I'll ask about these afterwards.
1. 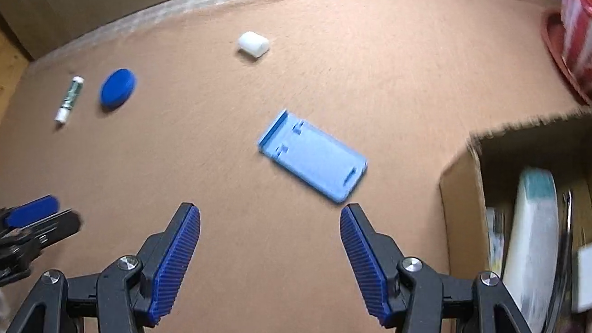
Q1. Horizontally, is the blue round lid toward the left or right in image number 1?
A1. left

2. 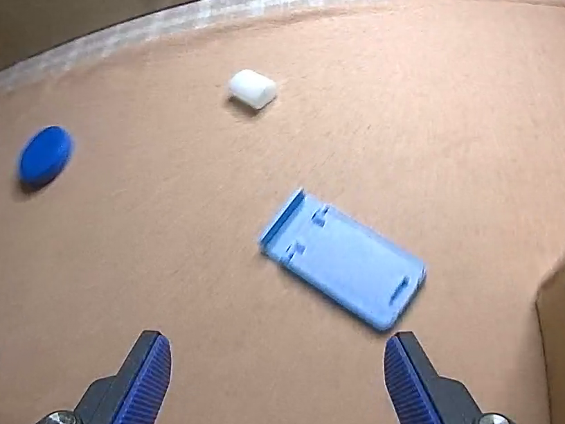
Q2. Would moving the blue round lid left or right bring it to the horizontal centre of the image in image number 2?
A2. right

